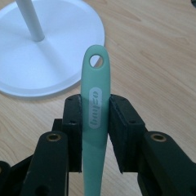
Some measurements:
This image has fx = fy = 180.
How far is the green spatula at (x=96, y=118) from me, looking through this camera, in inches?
4 inches
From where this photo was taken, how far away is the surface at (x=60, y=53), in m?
0.26 meters
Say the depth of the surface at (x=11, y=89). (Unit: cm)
24 centimeters
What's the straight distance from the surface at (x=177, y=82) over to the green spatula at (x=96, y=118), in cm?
20 centimeters
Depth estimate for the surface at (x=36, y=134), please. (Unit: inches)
9 inches
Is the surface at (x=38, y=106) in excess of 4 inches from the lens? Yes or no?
yes
